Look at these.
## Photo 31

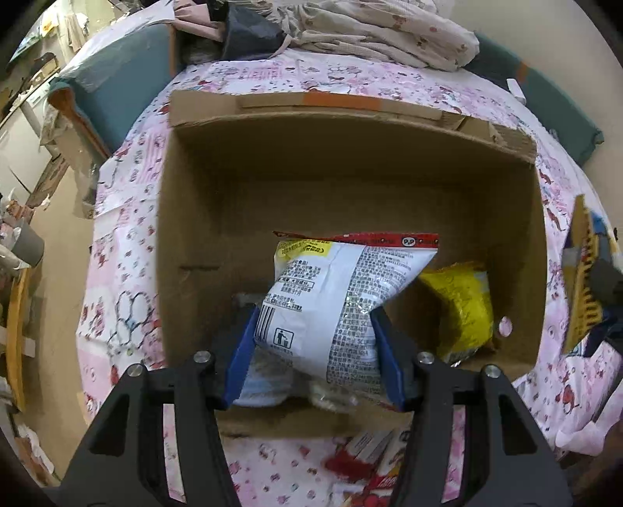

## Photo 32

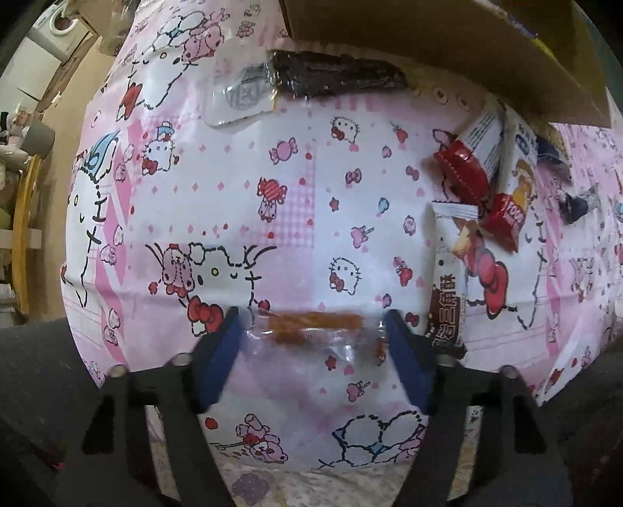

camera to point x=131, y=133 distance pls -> about 0.120 metres
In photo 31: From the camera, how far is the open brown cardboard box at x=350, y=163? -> about 0.180 metres
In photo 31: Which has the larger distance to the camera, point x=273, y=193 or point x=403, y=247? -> point x=273, y=193
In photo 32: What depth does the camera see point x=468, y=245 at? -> about 0.111 metres
